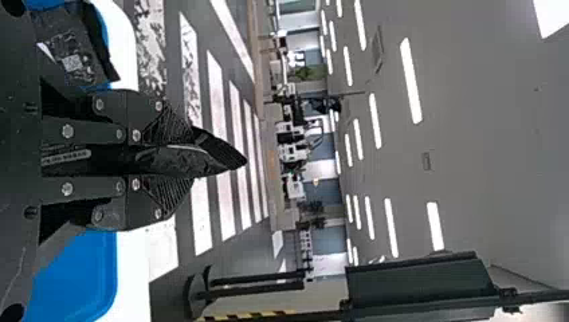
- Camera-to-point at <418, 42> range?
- 376 cm
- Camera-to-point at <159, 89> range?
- 218 cm
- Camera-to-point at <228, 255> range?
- 317 cm
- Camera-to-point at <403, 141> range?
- 477 cm
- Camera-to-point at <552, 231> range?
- 201 cm
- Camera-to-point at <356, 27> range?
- 698 cm
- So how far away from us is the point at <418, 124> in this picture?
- 408 cm
